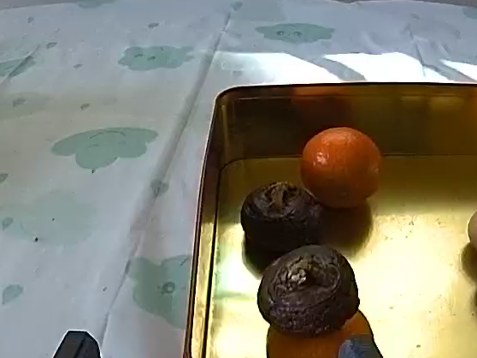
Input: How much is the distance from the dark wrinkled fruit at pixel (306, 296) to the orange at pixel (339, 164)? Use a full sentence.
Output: The estimated distance from the orange at pixel (339, 164) to the dark wrinkled fruit at pixel (306, 296) is 9.8 cm.
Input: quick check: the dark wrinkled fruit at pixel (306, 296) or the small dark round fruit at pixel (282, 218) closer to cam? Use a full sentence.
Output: Measured from the camera, the closer of the dark wrinkled fruit at pixel (306, 296) and the small dark round fruit at pixel (282, 218) is the dark wrinkled fruit.
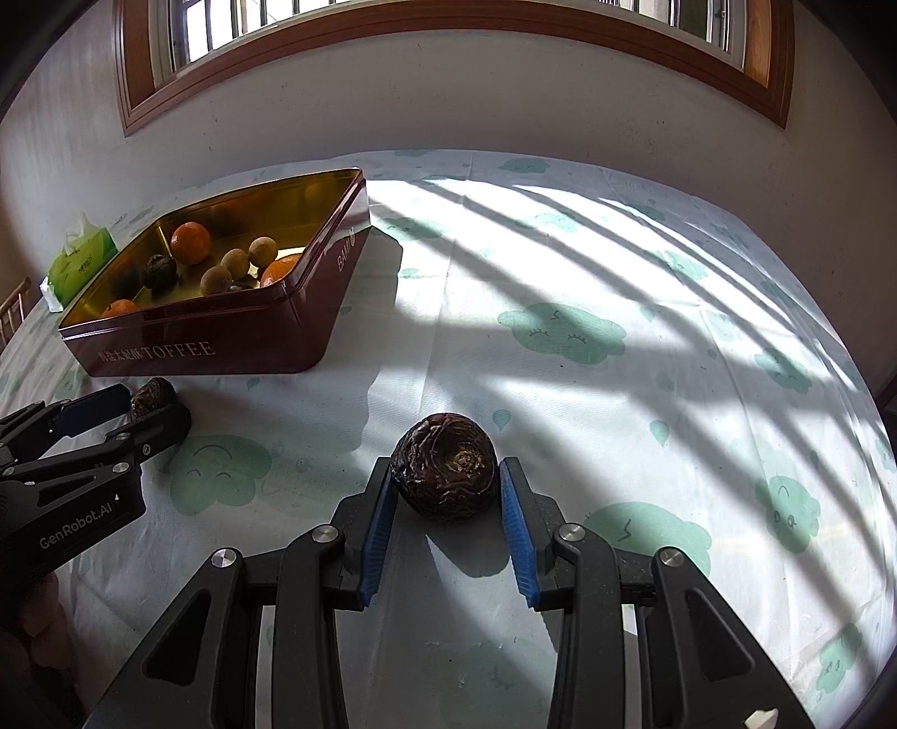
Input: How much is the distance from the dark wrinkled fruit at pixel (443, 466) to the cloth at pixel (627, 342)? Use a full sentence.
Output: The estimated distance from the cloth at pixel (627, 342) to the dark wrinkled fruit at pixel (443, 466) is 13.1 cm.
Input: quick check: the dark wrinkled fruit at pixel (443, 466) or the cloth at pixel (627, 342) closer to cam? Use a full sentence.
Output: Measured from the camera, the closer of the dark wrinkled fruit at pixel (443, 466) and the cloth at pixel (627, 342) is the dark wrinkled fruit.
